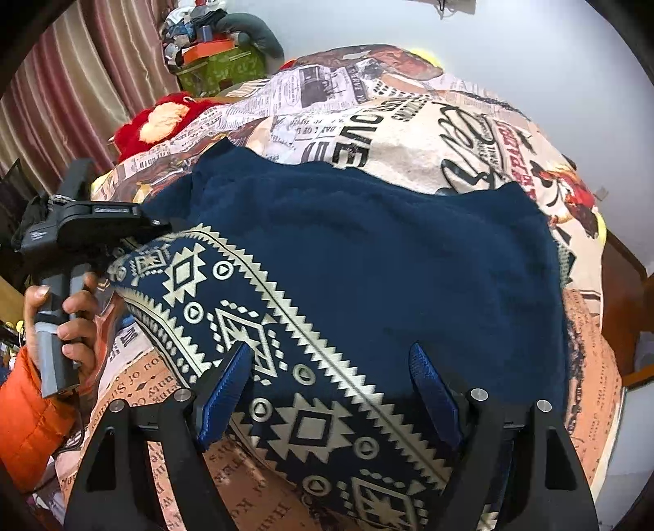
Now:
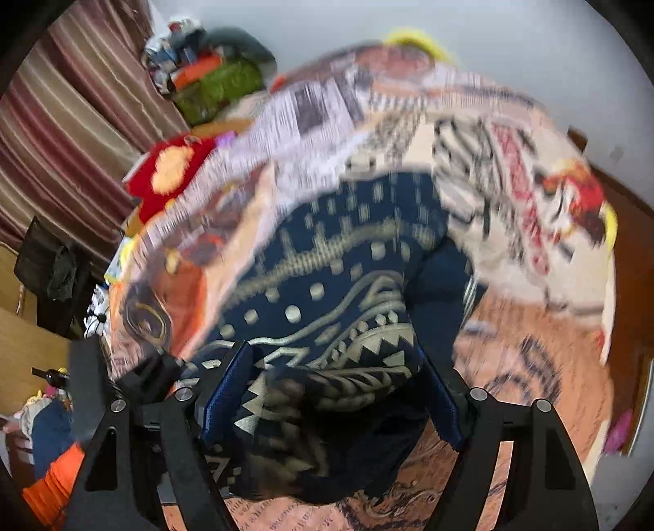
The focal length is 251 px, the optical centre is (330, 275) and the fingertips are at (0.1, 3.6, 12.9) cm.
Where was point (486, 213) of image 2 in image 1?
[490, 177]
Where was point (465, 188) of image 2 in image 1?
[470, 153]
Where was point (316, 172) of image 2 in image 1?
[318, 124]
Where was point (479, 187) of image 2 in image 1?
[482, 158]
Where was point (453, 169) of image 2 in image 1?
[458, 138]
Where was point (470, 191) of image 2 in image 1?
[475, 157]
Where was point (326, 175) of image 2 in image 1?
[328, 126]
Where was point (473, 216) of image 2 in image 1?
[479, 178]
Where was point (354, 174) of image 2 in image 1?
[359, 126]
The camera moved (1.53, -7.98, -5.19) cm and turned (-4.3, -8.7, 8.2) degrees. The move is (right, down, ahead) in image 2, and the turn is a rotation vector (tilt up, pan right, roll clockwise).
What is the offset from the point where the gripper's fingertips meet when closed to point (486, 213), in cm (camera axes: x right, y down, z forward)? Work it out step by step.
Match in image 1: (490, 177)
Lens distortion: too large to triangulate
Depth by eye ≈ 23.4 cm
Right of the camera ≈ 17.3 cm
Down from the camera ≈ -7.0 cm
Offset = (right, down, depth) - fingertips = (17.3, -7.0, 23.4) - (0.1, 3.6, 12.9) = (17.2, -10.6, 10.5) cm
Between the fingers? no
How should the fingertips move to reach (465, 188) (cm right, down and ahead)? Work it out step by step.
Match in image 1: (470, 153)
Lens distortion: too large to triangulate
Depth by eye ≈ 24.8 cm
Right of the camera ≈ 15.6 cm
Down from the camera ≈ -10.2 cm
Offset = (right, down, depth) - fingertips = (15.6, -10.2, 24.8) - (0.1, 3.6, 12.9) = (15.5, -13.8, 11.9) cm
Between the fingers? no
